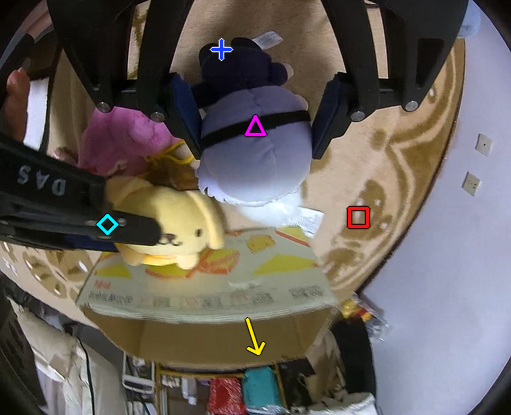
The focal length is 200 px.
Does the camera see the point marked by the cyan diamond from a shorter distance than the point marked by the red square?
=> Yes.
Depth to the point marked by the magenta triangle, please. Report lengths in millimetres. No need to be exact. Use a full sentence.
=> Relative to the camera, the point marked by the magenta triangle sits at a depth of 83 millimetres.
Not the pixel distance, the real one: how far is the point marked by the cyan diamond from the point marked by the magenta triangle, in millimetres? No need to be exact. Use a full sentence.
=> Going straight from the point marked by the cyan diamond to the point marked by the magenta triangle covers 87 millimetres.
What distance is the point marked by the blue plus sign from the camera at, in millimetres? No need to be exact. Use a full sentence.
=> From where the picture was taken, the point marked by the blue plus sign is about 80 millimetres away.
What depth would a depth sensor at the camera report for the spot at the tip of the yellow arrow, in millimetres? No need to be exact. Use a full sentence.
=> The photo places the spot at the tip of the yellow arrow at a depth of 210 millimetres.
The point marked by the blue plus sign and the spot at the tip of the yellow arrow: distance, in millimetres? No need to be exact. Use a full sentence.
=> The vector from the point marked by the blue plus sign to the spot at the tip of the yellow arrow has a length of 309 millimetres.
